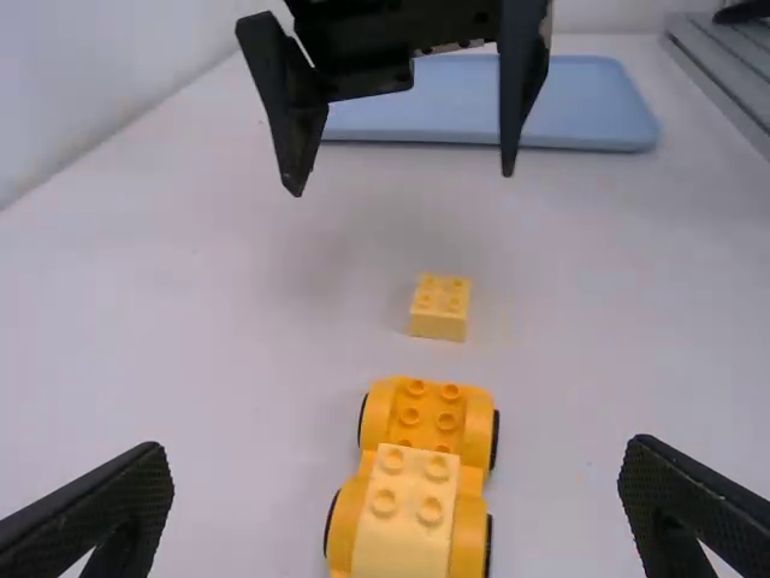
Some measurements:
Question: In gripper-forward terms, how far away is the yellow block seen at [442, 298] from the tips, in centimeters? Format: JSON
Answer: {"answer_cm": 17.5}

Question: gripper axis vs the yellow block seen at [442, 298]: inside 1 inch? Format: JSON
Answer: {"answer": false}

